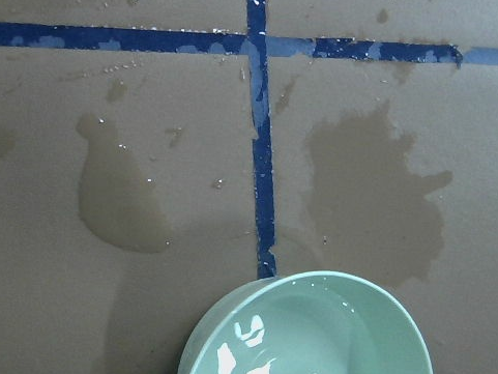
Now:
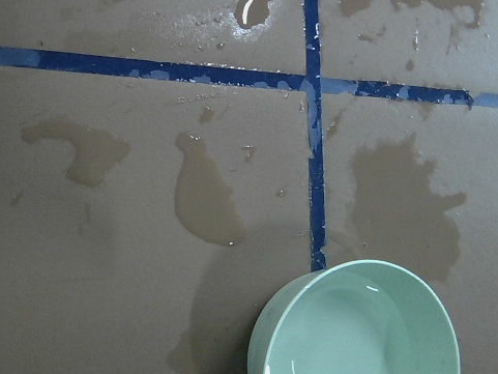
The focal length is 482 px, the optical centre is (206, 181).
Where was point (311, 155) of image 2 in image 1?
[255, 135]
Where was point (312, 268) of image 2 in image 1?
[258, 273]
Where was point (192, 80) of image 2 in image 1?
[95, 47]
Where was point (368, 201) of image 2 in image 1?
[328, 188]
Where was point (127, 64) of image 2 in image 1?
[7, 30]
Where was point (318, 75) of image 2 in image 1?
[263, 33]
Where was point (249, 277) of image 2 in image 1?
[178, 288]
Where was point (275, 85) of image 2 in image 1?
[208, 49]
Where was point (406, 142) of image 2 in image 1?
[377, 113]
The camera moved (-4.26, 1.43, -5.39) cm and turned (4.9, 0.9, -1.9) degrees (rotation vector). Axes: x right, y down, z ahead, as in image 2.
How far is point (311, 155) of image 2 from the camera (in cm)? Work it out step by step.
Match in image 1: (255, 135)
Lens distortion: small
With the camera's turn undone = (255, 135) rotated by (-4.9, -0.9, 1.9) degrees = (248, 178)
Shift in x = 248 − 311 = -63 px
Pixels from centre = 248 − 206 = 42 px
Depth = (focal length × move right − pixels from centre × move ahead) / shift = (482 × (-4.26) − 42 × (-5.39)) / (-63) = (-2053.32 − (-226.38)) / (-63) = -1826.94 / (-63) = 29.0 cm
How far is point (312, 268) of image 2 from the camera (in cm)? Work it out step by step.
Match in image 1: (258, 273)
Lens distortion: small
With the camera's turn undone = (258, 273) rotated by (-4.9, -0.9, 1.9) degrees = (248, 318)
Shift in x = 248 − 312 = -64 px
Pixels from centre = 248 − 206 = 42 px
Depth = (focal length × move right − pixels from centre × move ahead) / shift = (482 × (-4.26) − 42 × (-5.39)) / (-64) = (-2053.32 − (-226.38)) / (-64) = -1826.94 / (-64) = 28.5 cm
